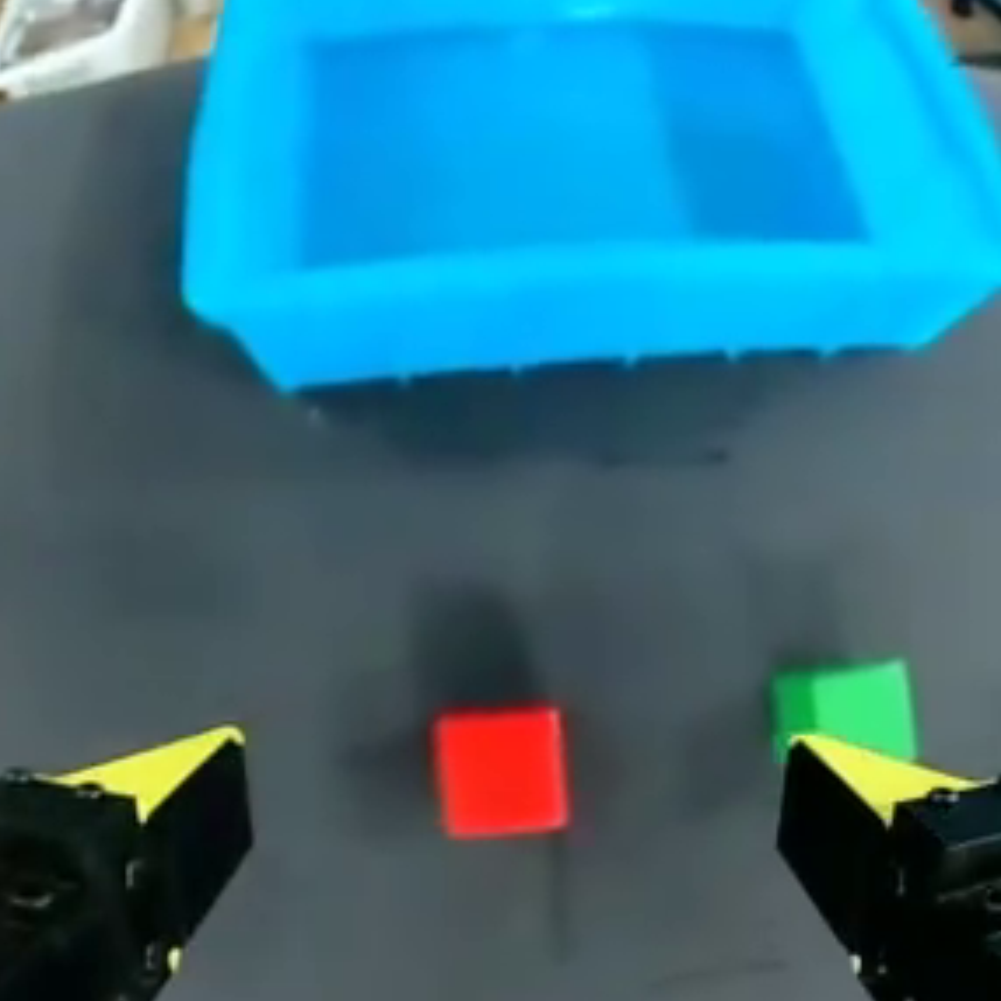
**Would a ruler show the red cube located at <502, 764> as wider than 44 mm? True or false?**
False

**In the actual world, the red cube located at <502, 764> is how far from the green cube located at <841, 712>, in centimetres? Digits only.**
9.1

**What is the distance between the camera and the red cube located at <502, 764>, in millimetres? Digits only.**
172

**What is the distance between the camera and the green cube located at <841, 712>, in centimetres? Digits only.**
17.7

